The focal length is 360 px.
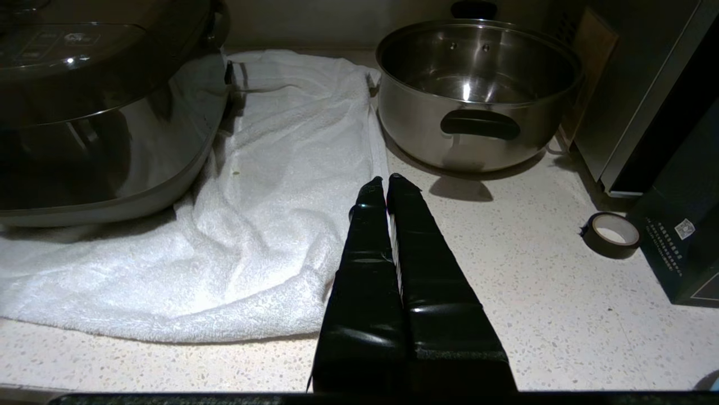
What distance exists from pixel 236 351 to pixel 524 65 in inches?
20.73

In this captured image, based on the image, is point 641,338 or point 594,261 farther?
point 594,261

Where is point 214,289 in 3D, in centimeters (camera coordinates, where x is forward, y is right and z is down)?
(34.7, -13.9, 8.0)

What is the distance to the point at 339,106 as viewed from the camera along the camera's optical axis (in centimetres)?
56.5

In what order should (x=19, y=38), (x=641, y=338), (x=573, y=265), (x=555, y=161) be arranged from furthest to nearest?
1. (x=555, y=161)
2. (x=573, y=265)
3. (x=641, y=338)
4. (x=19, y=38)

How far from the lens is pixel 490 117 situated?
0.347 m

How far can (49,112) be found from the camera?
0.277m

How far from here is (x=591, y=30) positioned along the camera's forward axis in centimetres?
45.3

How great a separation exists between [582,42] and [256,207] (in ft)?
1.539

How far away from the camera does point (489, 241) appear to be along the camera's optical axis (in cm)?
40.1

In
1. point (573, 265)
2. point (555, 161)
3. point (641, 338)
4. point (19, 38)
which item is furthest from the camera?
point (555, 161)

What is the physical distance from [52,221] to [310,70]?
427 mm

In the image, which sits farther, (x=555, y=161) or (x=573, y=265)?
(x=555, y=161)

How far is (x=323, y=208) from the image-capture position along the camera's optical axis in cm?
42.0

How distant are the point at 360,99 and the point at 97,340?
0.442 m

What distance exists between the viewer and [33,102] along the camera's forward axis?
0.889ft

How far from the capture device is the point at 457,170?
46.1cm

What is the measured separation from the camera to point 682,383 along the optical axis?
0.978ft

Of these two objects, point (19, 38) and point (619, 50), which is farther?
point (619, 50)

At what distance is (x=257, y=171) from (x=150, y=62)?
0.179m

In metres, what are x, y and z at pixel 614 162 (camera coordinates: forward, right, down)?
(0.404, 0.286, -0.048)

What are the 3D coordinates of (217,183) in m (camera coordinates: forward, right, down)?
(0.437, -0.171, -0.026)

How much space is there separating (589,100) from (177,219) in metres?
0.514
